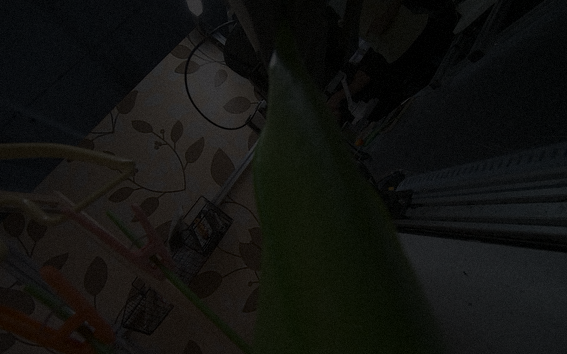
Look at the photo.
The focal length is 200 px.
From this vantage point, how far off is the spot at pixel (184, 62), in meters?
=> 0.813 m
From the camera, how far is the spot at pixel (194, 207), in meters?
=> 0.745 m
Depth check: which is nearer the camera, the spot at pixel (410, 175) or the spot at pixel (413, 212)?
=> the spot at pixel (413, 212)
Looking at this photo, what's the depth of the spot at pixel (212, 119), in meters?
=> 0.820 m
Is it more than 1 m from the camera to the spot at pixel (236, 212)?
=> no
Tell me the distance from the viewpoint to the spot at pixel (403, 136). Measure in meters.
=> 0.663 m
